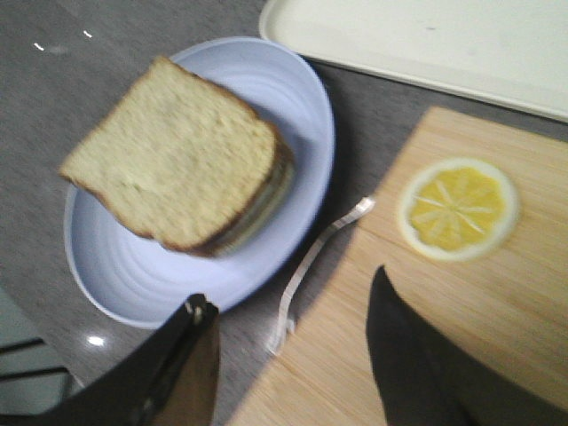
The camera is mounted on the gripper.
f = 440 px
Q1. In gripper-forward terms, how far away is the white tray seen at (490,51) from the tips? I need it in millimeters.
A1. 185 mm

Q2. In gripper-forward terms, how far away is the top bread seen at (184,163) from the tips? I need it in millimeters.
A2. 170 mm

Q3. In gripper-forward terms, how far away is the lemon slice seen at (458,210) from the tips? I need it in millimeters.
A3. 115 mm

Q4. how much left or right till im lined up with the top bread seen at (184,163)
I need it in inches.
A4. left by 2.6 in

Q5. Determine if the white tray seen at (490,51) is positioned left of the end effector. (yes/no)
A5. no

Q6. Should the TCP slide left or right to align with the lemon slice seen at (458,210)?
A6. right

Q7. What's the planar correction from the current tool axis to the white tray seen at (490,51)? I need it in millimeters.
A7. right by 122 mm and up by 63 mm

